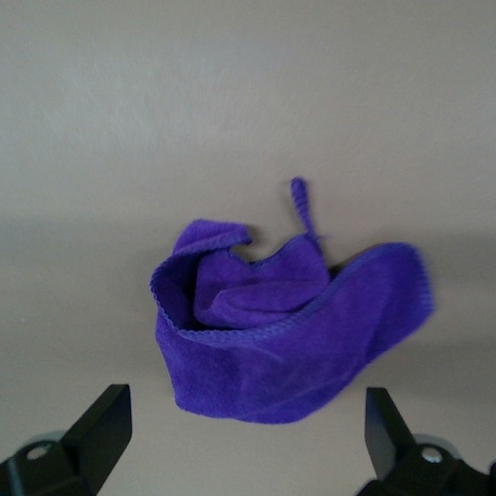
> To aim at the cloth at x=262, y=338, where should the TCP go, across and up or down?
0.003m to the right / 0.010m up
